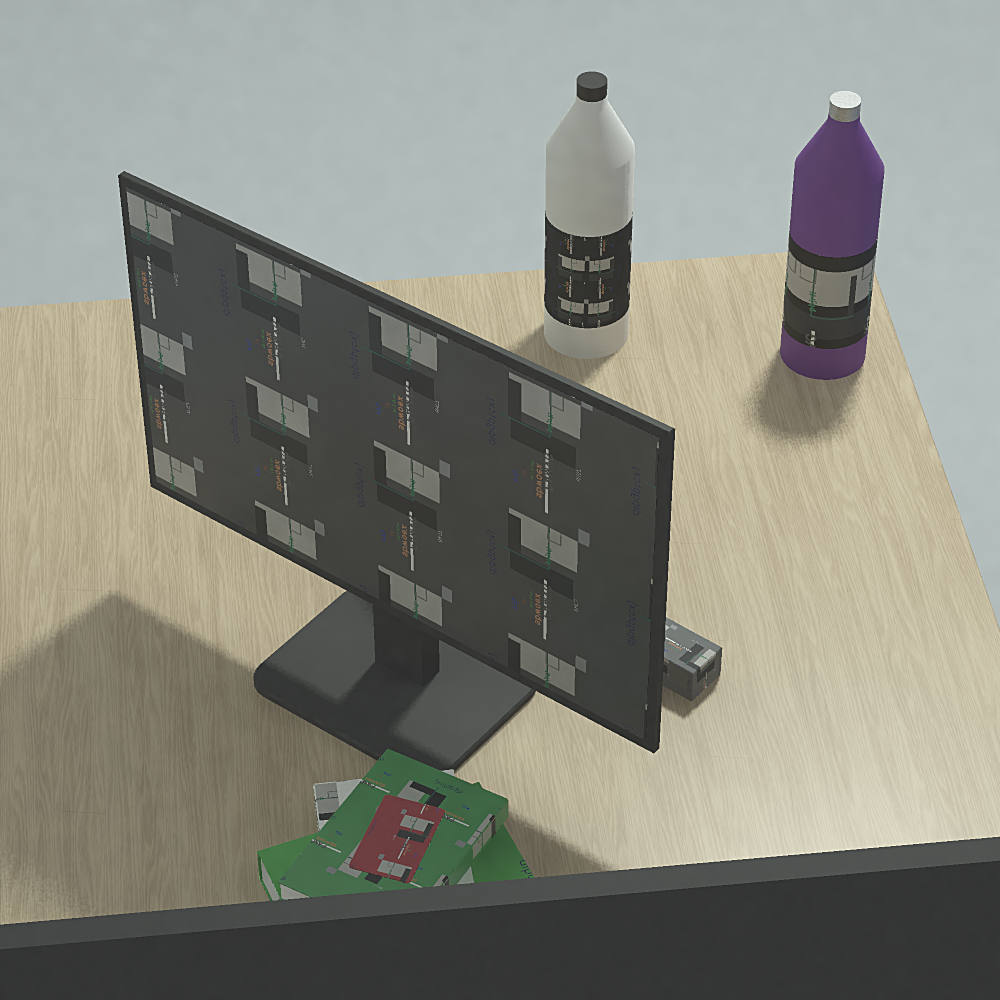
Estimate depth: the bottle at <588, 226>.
2.93m

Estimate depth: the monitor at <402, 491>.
2.51m

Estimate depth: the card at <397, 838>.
2.43m

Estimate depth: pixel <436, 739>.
2.61m

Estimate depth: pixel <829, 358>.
2.99m

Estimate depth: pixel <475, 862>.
2.47m

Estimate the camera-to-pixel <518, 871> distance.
2.46m

